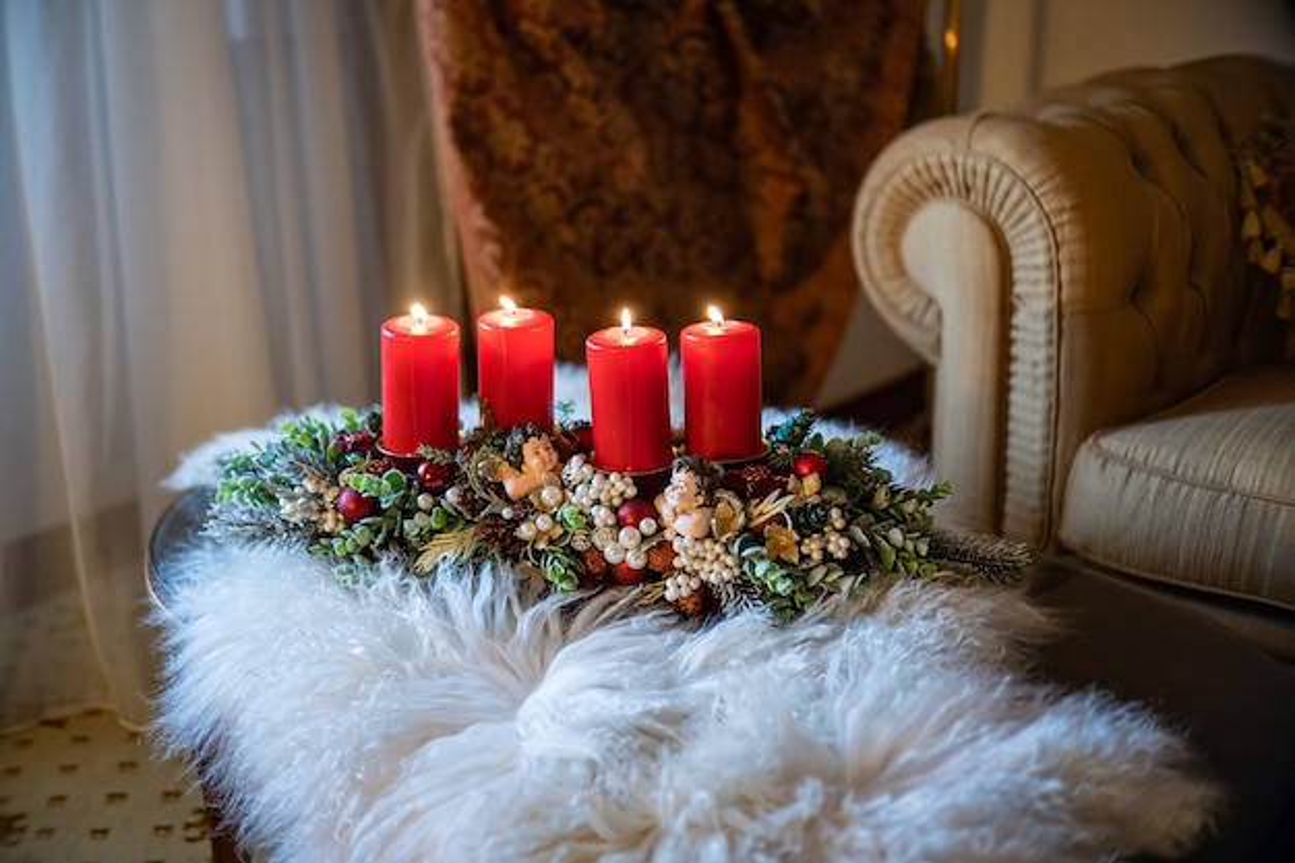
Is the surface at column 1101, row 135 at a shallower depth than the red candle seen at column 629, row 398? No.
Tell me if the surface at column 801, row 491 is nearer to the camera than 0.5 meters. No.
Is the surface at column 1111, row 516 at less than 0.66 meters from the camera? No.
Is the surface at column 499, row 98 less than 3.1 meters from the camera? Yes.
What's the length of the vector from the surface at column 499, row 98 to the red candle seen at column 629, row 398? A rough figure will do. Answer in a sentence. They're about 0.7 meters apart.
